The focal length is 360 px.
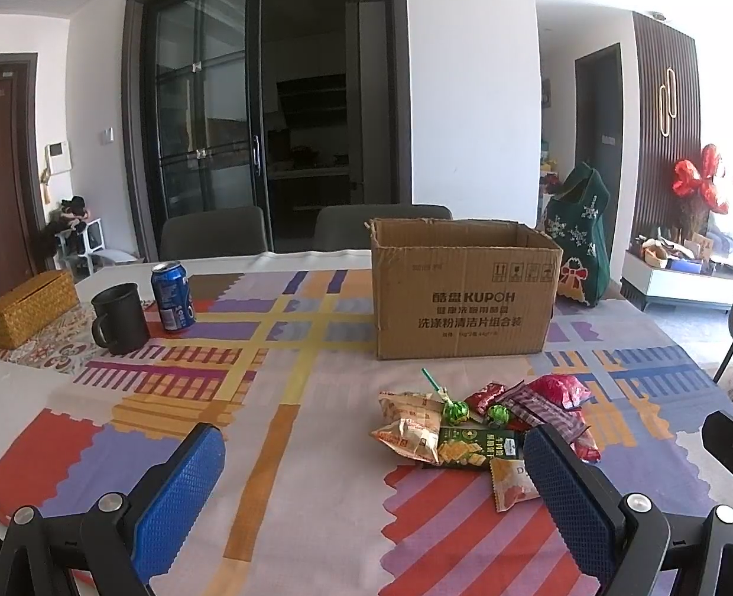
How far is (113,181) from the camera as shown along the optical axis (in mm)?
1680

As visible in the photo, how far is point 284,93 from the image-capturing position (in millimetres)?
3323

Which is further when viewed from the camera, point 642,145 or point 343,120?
point 343,120

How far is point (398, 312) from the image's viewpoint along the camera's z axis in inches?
16.96

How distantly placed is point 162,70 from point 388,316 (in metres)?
2.085

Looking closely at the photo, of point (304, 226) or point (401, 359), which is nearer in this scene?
point (401, 359)

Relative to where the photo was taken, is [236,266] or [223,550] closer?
[223,550]

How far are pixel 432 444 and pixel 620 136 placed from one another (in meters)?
3.364

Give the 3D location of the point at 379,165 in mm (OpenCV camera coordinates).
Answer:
(61, -661, 1724)

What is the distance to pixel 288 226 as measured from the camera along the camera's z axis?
143.97 inches

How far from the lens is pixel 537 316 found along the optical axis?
1.408 ft

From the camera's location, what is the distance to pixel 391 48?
1.381 metres

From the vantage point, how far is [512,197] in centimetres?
155.1

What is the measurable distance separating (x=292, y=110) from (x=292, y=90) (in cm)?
21.9

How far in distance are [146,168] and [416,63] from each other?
1.551 meters

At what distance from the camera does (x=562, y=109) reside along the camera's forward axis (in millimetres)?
3163

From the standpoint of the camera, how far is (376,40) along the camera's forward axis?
4.728ft

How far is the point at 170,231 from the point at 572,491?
1.236 meters

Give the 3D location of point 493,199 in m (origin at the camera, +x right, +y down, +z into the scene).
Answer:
(0.584, -0.461, 1.567)

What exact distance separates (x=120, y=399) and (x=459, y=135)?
1.559m

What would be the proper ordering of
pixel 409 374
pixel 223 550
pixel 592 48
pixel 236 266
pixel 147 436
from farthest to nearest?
pixel 592 48, pixel 236 266, pixel 409 374, pixel 147 436, pixel 223 550

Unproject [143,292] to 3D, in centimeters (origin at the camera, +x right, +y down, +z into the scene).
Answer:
(-53.5, -2.2, 75.5)

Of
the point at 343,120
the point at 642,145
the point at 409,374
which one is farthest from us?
the point at 343,120
